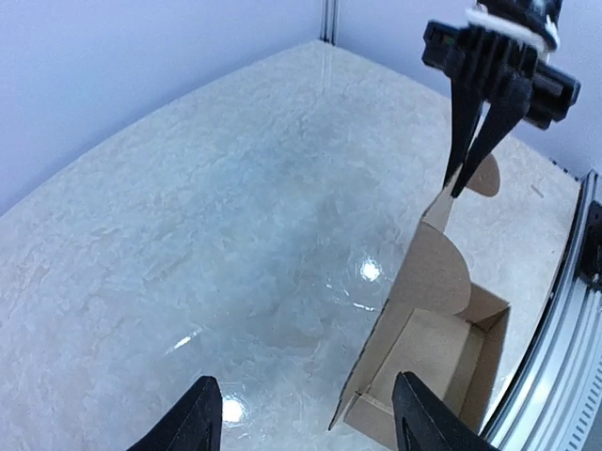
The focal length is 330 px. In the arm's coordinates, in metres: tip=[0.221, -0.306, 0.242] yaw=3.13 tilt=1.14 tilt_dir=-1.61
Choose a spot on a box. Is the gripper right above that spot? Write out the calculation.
Box: pixel (439, 328)
Spot straight below the gripper: (296, 433)
Gap right in the image: about 0.154 m
Gap up in the image: about 0.098 m
Image right, in the arm's axes = (cos(yaw), sin(yaw)) = (cos(3.13), sin(3.13)) = (-1.000, 0.012)
Image up, in the arm's axes = (-sin(yaw), cos(yaw)) = (-0.012, -1.000)
Move = gap right * image right + gap up * image up = 0.154 * (-1.000, 0.012) + 0.098 * (-0.012, -1.000) = (-0.155, -0.096) m
New position = tip + move = (0.221, -0.306) + (-0.155, -0.096) = (0.066, -0.402) m
Length of the move = sqrt((-0.155)^2 + (-0.096)^2) = 0.182 m
Lined up (within 0.02 m)? 0.182 >= 0.02, so no
